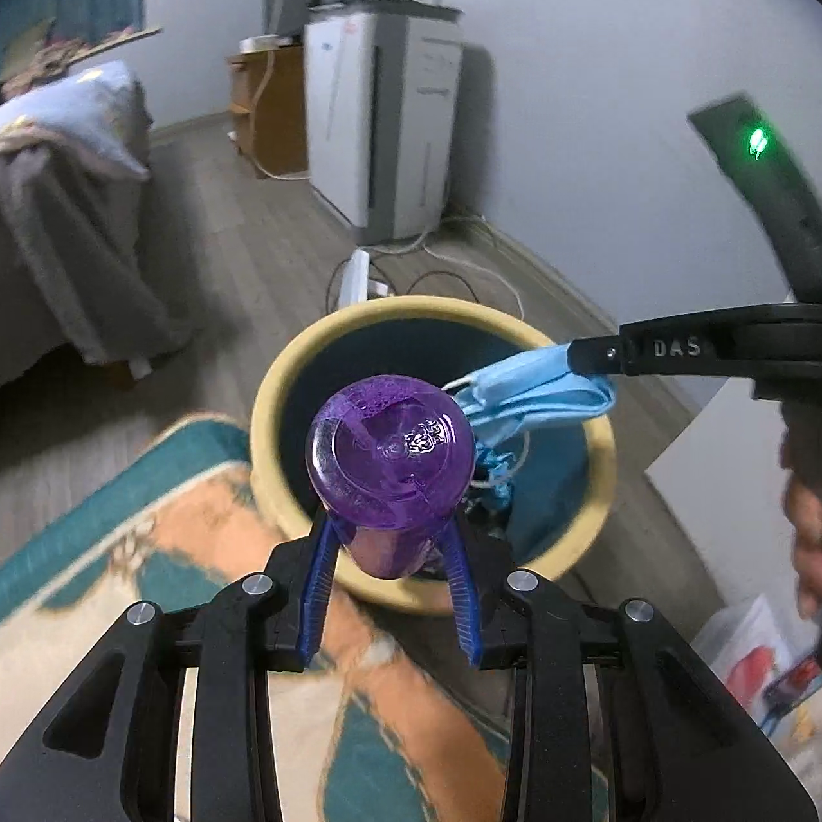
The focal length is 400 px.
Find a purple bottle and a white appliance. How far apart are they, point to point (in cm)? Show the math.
Purple bottle: pixel (390, 446), depth ≈ 9.5 cm
White appliance: pixel (372, 170), depth ≈ 73.8 cm
Offset in the image plane ≈ 52.6 cm
Depth offset = 73.8 - 9.5 = 64.3 cm
Straight-line distance = sqrt(offset in the image plane^2 + depth offset^2) = sqrt(52.6^2 + 64.3^2) = 83.1 cm
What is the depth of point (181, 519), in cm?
22.9
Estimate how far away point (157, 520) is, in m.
0.225
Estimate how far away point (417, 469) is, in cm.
9.2
